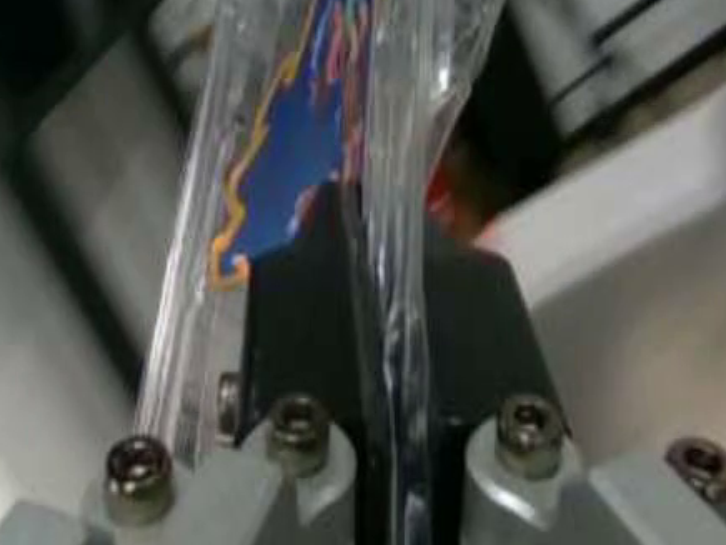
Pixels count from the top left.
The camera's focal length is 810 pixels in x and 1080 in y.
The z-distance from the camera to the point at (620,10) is 2.506 meters.
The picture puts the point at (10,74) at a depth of 0.858 meters.
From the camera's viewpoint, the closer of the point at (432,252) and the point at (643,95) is the point at (432,252).
